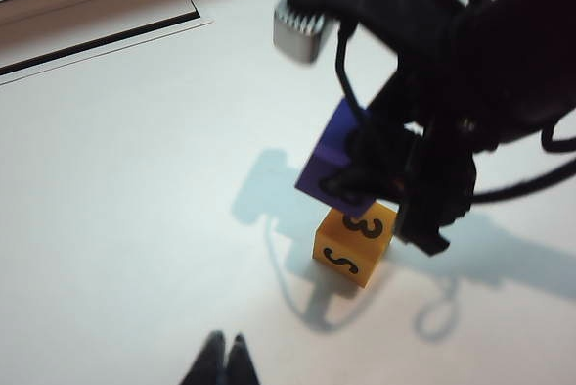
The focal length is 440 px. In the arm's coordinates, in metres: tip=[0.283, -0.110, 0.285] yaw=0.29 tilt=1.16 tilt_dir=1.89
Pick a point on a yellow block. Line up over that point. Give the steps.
Yellow block: at (353, 246)
Where the gripper would land: below the image
Offset right in the image ≈ 0.059 m
Offset up in the image ≈ 0.135 m
Image right, in the arm's axes = (cos(yaw), sin(yaw)) = (cos(0.29), sin(0.29)) = (0.958, 0.286)
Image up, in the arm's axes = (-sin(yaw), cos(yaw)) = (-0.286, 0.958)
Move = offset right · image right + offset up · image up = 0.059 · (0.958, 0.286) + 0.135 · (-0.286, 0.958) = (0.018, 0.146) m
Target = tip + move = (0.283, -0.110) + (0.018, 0.146) = (0.301, 0.036) m
Length of the move = √(0.018² + 0.146²) = 0.147 m
Lined up before moving (within 0.02 m)? 0.147 ≥ 0.02, so no
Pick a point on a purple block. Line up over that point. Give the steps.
Purple block: at (327, 168)
Where the gripper would land: below the image
Offset right in the image ≈ 0.036 m
Offset up in the image ≈ 0.145 m
Image right, in the arm's axes = (cos(yaw), sin(yaw)) = (cos(0.29), sin(0.29)) = (0.958, 0.286)
Image up, in the arm's axes = (-sin(yaw), cos(yaw)) = (-0.286, 0.958)
Move = offset right · image right + offset up · image up = 0.036 · (0.958, 0.286) + 0.145 · (-0.286, 0.958) = (-0.007, 0.149) m
Target = tip + move = (0.283, -0.110) + (-0.007, 0.149) = (0.276, 0.039) m
Length of the move = √((-0.007)² + 0.149²) = 0.149 m
Lined up before moving (within 0.02 m)? 0.149 ≥ 0.02, so no
